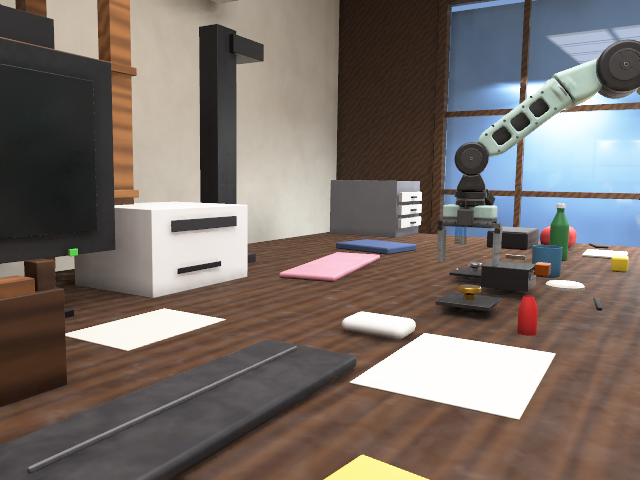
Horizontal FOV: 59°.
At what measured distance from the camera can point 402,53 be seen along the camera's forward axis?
397.7 cm

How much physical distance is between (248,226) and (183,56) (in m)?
1.052

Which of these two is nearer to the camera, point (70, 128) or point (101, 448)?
point (101, 448)

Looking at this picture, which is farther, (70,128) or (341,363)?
(70,128)

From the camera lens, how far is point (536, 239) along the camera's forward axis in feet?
8.827

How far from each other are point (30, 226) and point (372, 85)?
131.95 inches

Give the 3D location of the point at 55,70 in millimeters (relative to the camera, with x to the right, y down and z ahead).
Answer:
(-535, -343, 1134)

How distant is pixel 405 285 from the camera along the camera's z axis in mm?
1612

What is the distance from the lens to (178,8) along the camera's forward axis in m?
2.806

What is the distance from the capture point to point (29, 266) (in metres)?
0.771

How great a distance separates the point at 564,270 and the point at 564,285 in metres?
0.398

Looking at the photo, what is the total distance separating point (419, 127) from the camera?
395.9cm

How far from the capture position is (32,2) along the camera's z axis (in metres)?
1.691

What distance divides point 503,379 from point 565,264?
54.97 inches

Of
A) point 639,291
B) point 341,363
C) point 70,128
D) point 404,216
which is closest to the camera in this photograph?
point 341,363

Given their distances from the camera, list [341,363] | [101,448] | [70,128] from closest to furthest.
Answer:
[101,448]
[341,363]
[70,128]

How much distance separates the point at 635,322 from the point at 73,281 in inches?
56.63

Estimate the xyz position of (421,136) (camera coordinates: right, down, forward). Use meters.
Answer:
(0.716, -0.730, 3.957)

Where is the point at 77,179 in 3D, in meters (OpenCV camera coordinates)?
(-0.509, -0.127, 1.177)

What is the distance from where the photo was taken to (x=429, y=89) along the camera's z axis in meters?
3.900

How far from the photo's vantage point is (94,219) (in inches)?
48.03

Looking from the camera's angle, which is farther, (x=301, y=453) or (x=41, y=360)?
(x=41, y=360)

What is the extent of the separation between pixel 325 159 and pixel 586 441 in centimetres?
362.4
